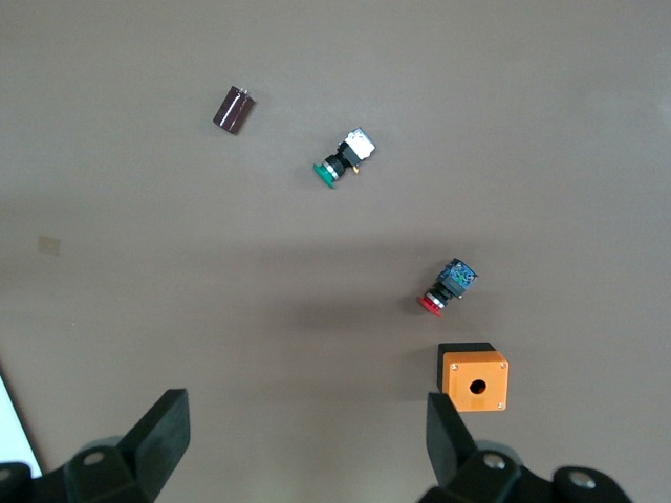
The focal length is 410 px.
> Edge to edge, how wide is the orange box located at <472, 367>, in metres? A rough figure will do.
0.09 metres
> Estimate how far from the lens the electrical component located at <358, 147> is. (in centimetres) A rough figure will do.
50 centimetres
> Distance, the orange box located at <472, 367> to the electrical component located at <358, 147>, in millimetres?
319 millimetres
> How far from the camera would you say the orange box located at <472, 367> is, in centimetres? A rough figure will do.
53 centimetres
